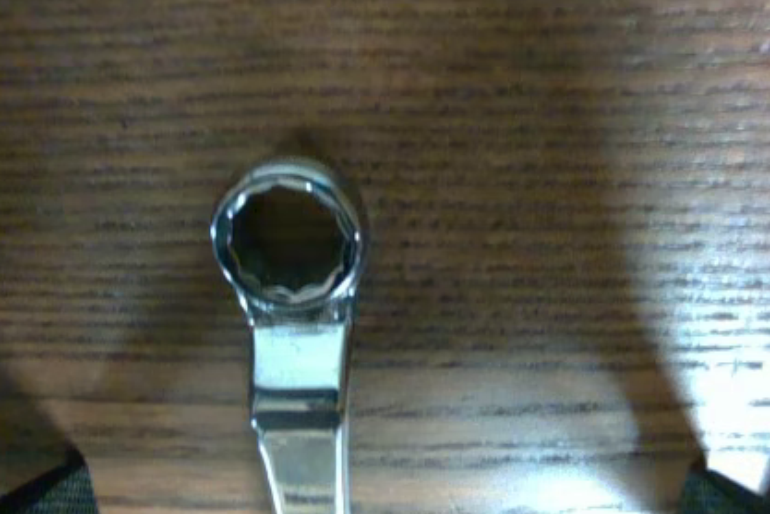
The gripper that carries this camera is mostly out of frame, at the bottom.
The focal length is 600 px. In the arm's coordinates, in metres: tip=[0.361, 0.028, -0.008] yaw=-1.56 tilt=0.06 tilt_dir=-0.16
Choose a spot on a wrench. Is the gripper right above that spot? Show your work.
Wrench: pixel (298, 298)
Spot straight below the gripper: (382, 488)
Offset right in the image ≈ -0.011 m
Offset up in the image ≈ 0.037 m
Image right, in the arm's axes = (cos(yaw), sin(yaw)) = (cos(-1.56), sin(-1.56)) = (0.011, -1.000)
Image up, in the arm's axes = (-sin(yaw), cos(yaw)) = (1.000, 0.011)
Move = offset right · image right + offset up · image up = -0.011 · (0.011, -1.000) + 0.037 · (1.000, 0.011) = (0.037, 0.011) m
New position = tip + move = (0.361, 0.028) + (0.037, 0.011) = (0.398, 0.039) m
Distance to move = √(0.037² + 0.011²) = 0.039 m
Lined up (within 0.02 m)? 0.039 ≥ 0.02, so no
